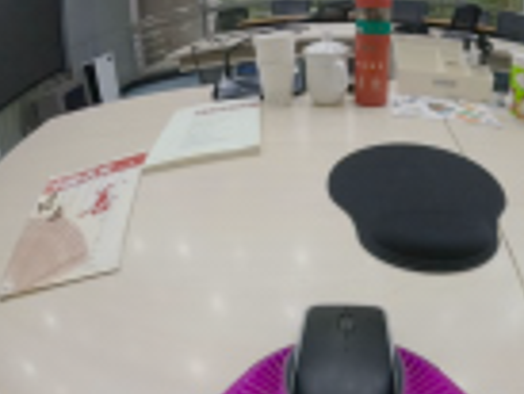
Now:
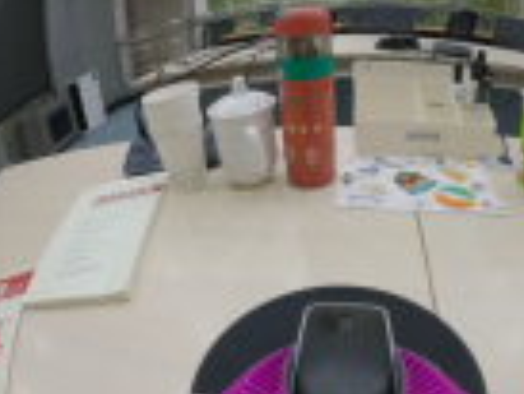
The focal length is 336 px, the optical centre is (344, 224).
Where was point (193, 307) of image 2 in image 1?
[313, 153]
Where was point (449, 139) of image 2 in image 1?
[462, 86]
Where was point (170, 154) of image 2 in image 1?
[269, 79]
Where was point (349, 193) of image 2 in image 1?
[398, 110]
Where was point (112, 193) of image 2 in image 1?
[211, 108]
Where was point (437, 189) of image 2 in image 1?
[457, 112]
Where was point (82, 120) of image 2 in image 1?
[97, 98]
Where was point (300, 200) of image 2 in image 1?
[366, 112]
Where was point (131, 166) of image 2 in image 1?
[223, 92]
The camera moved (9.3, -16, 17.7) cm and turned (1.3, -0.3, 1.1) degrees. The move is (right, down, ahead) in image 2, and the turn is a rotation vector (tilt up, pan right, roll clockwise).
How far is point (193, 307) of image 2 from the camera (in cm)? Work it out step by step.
Same point in image 1: (313, 153)
Lens distortion: too large to triangulate
Depth by eye ≈ 27.1 cm
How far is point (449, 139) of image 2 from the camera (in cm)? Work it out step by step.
Same point in image 1: (462, 86)
Lens distortion: too large to triangulate
Depth by eye ≈ 47.6 cm
